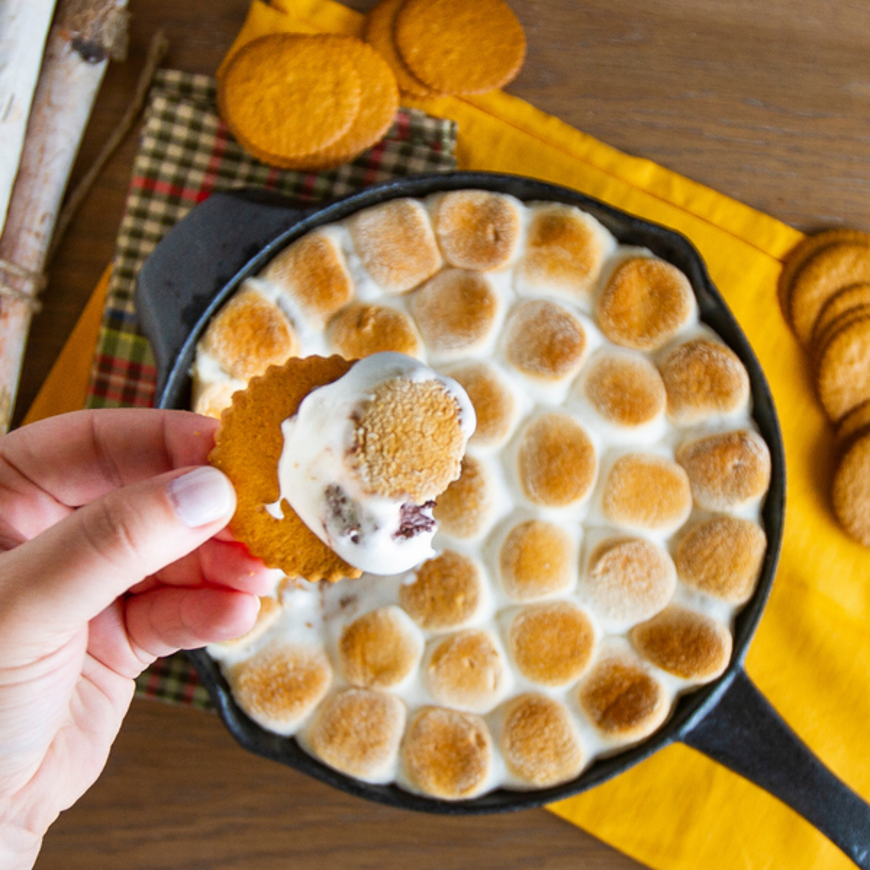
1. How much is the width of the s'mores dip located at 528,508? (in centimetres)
20.6 centimetres
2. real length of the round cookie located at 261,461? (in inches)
2.2 inches
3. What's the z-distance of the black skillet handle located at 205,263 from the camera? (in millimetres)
423 millimetres
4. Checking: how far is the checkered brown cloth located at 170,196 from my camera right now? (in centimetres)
45.4 centimetres
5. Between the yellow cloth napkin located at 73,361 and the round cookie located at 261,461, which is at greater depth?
the yellow cloth napkin
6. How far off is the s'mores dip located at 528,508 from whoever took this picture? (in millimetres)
421 millimetres
